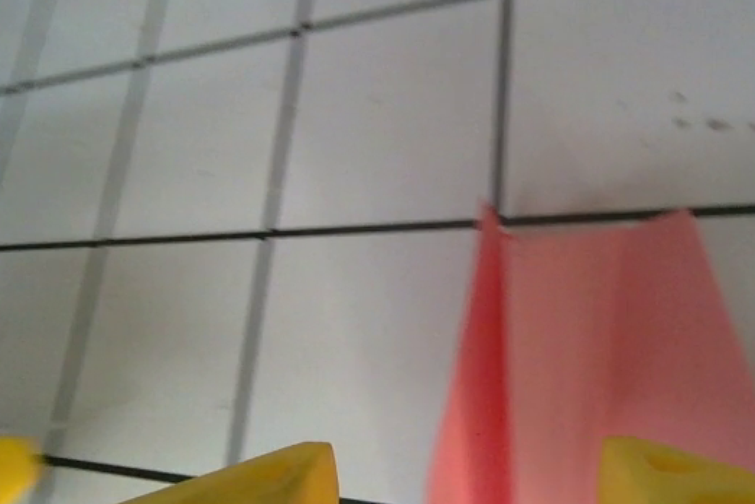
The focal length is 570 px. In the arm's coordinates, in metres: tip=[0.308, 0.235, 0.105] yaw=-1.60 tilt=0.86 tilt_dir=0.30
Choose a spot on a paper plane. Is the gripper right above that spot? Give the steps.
Paper plane: pixel (611, 384)
Where the gripper would land: (570, 465)
Gap right in the image ≈ 0.014 m
Gap up in the image ≈ 0.023 m
Image right, in the arm's axes = (cos(yaw), sin(yaw)) = (cos(-1.60), sin(-1.60)) = (-0.029, -1.000)
Image up, in the arm's axes = (-sin(yaw), cos(yaw)) = (1.000, -0.029)
Move = gap right * image right + gap up * image up = 0.014 * (-0.029, -1.000) + 0.023 * (1.000, -0.029) = (0.023, -0.015) m
Target = tip + move = (0.308, 0.235) + (0.023, -0.015) = (0.331, 0.220) m
Length of the move = sqrt(0.023^2 + (-0.015)^2) = 0.027 m
Lined up (within 0.02 m)? 0.027 >= 0.02, so no
